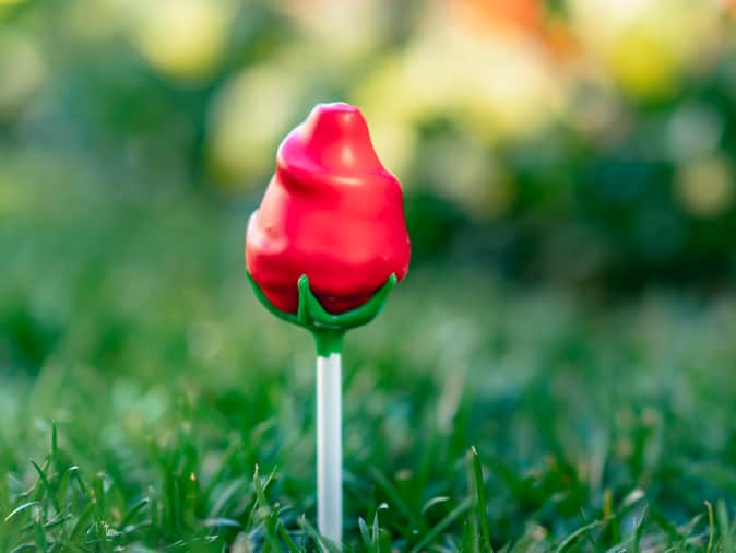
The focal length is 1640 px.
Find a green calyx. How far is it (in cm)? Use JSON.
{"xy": [321, 317], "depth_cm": 33.6}
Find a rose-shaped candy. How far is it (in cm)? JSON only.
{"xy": [329, 216], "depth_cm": 33.3}
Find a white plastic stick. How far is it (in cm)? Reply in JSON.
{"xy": [329, 447], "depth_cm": 34.5}
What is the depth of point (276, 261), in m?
0.334
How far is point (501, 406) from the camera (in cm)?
47.5
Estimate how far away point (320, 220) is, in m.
0.333
